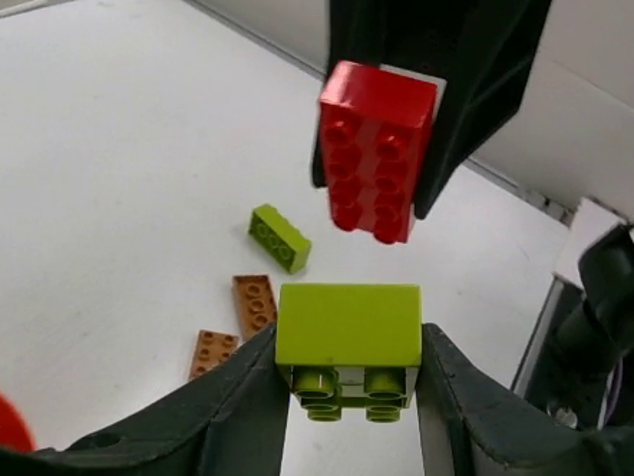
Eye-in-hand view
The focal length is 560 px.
Is point column 105, row 415 more in the foreground than point column 83, row 46? Yes or no? Answer: yes
Tell me how far it is between point column 320, row 88 and point column 568, row 376. Give it in inches. Answer: 19.3
distance from camera to point column 568, row 376? Give it in inches. Answer: 20.1
Point column 320, row 88 is how far from the camera? Give it in inches. Answer: 30.7
how far between point column 535, row 99 and point column 83, row 46
Give it in inches. Answer: 22.2
Find the depth of point column 535, row 99. Give it in inches. Answer: 28.7
What distance is point column 300, row 205 from the camera at? Give it in inches. Answer: 23.6
